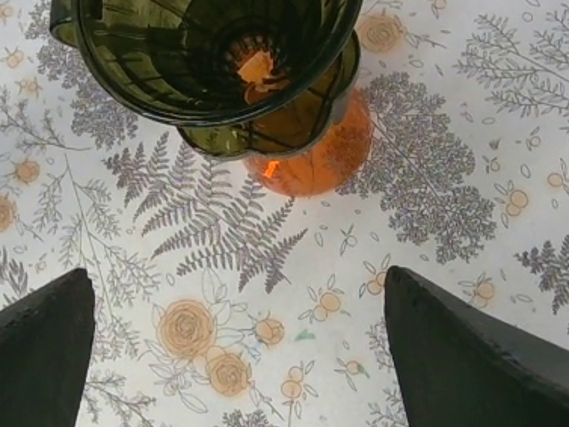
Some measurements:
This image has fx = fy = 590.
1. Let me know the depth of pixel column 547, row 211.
About 370 millimetres
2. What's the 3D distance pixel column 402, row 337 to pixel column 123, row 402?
About 314 millimetres
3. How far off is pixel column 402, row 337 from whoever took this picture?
About 135 millimetres
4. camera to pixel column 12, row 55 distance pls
About 454 millimetres
